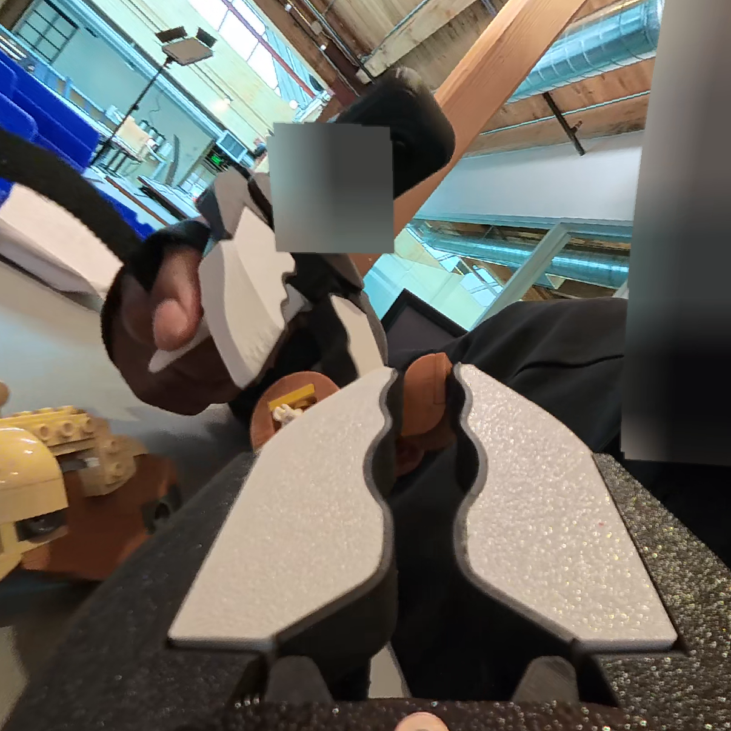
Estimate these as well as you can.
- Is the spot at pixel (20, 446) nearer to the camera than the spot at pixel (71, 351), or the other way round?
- the spot at pixel (20, 446)
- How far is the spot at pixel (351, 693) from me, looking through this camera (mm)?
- approximately 213 mm
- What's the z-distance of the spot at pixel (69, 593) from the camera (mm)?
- approximately 178 mm
